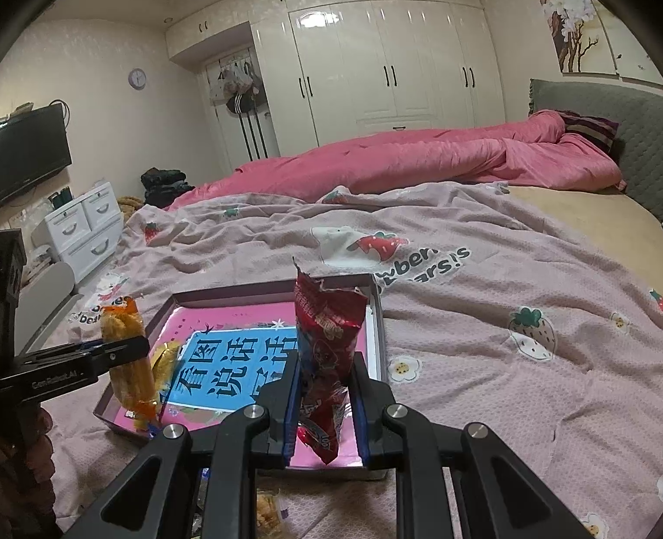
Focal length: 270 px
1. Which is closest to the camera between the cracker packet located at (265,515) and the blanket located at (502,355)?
the cracker packet
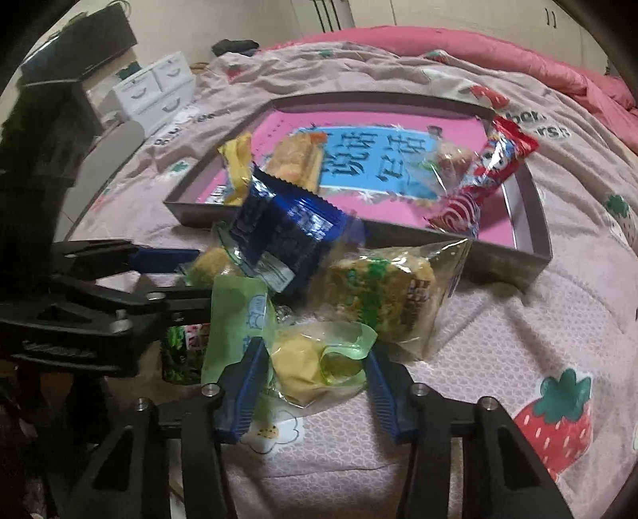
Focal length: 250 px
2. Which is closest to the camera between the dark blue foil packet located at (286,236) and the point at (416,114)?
the dark blue foil packet located at (286,236)
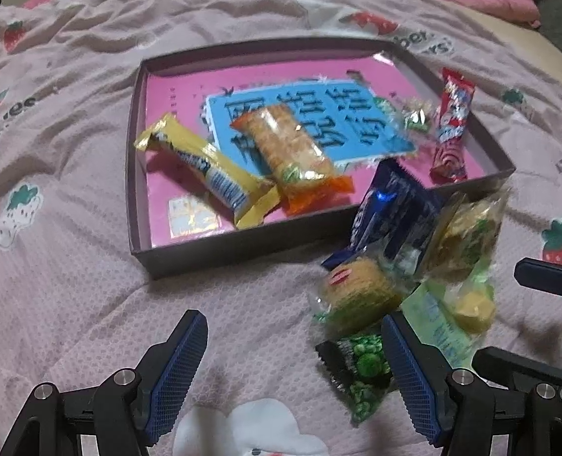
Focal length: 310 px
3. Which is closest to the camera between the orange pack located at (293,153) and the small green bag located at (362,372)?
the small green bag
